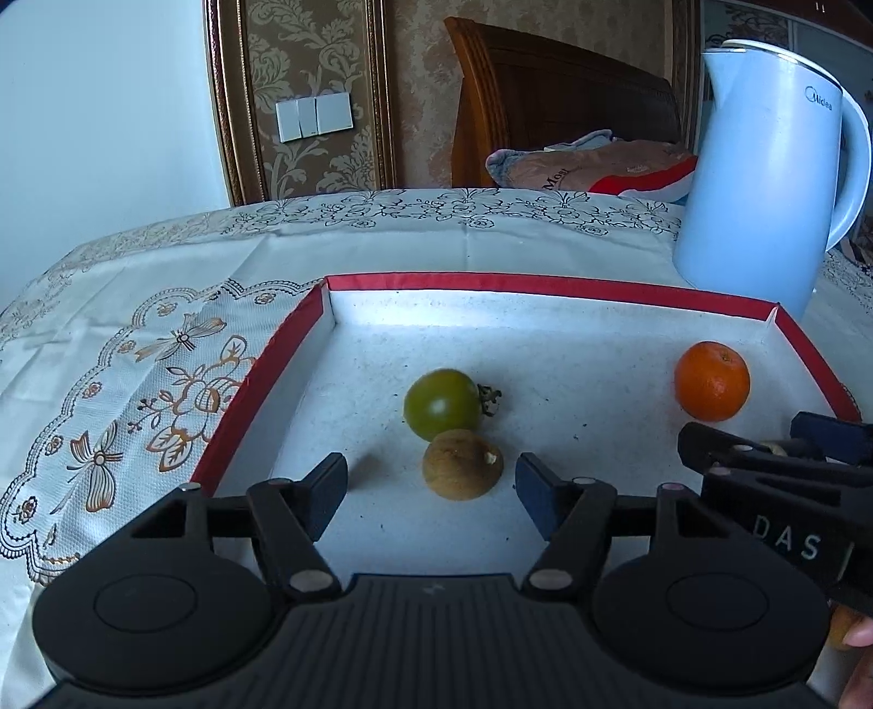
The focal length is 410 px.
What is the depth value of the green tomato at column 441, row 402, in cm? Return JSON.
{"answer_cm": 16.8}
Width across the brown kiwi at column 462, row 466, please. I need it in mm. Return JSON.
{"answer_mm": 30}
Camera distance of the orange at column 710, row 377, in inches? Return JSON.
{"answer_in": 6.6}
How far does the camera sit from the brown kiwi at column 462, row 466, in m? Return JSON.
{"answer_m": 0.149}
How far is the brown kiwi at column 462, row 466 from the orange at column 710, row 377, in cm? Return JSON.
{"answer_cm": 13.2}
